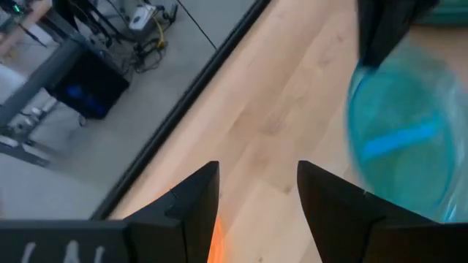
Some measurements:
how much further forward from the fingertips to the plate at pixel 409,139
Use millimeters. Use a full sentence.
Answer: Looking down the gripper's axis, the fingertips are behind the plate at pixel 409,139 by 78 millimeters.
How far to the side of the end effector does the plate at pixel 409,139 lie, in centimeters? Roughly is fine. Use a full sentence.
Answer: Taken left-right from the claw, the plate at pixel 409,139 is located 13 centimeters to the right.
